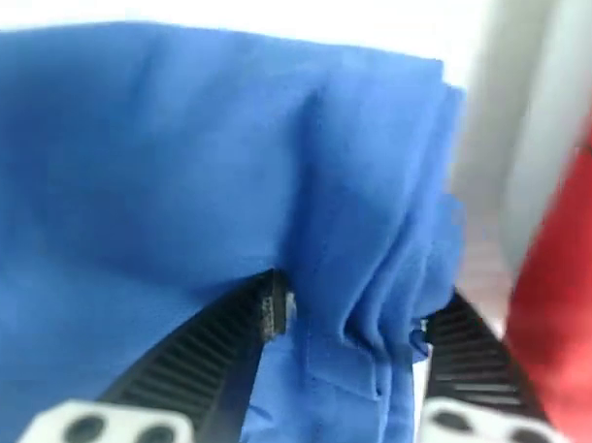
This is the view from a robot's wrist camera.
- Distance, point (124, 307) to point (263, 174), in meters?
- 0.059 meters
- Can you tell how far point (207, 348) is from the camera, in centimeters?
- 9.8 centimeters
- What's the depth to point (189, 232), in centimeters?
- 11.7 centimeters
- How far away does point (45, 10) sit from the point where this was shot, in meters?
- 0.093 meters
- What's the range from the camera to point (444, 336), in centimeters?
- 10.1 centimeters
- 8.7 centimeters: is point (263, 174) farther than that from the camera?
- yes
